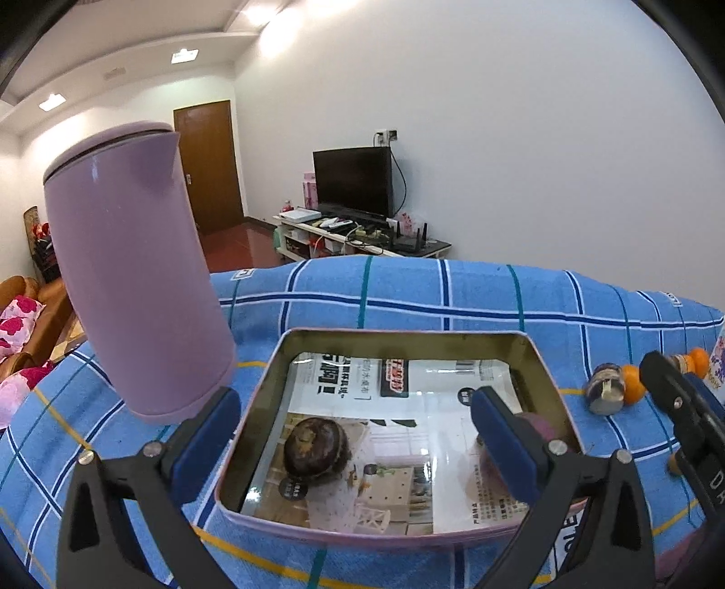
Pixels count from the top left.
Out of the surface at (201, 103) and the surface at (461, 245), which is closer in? surface at (461, 245)
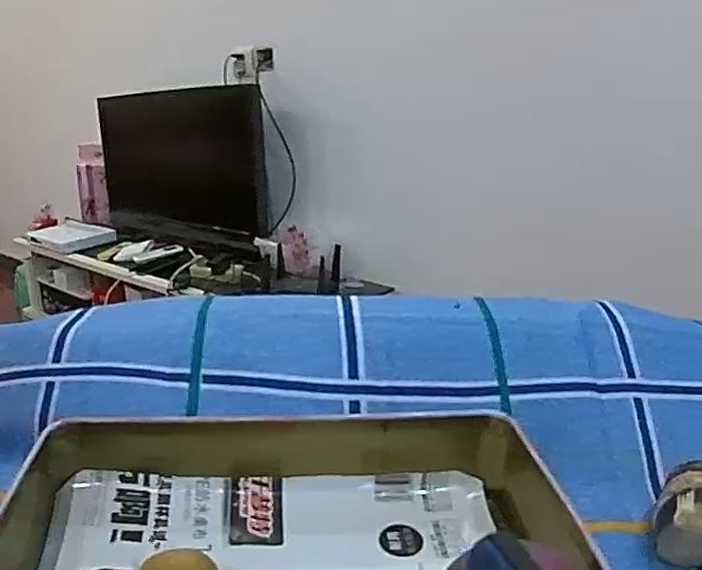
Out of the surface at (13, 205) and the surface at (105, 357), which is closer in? surface at (105, 357)
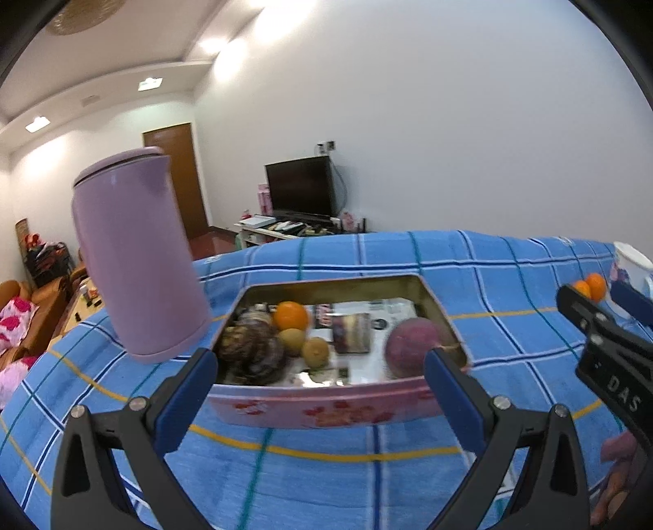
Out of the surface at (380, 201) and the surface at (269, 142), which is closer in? surface at (380, 201)
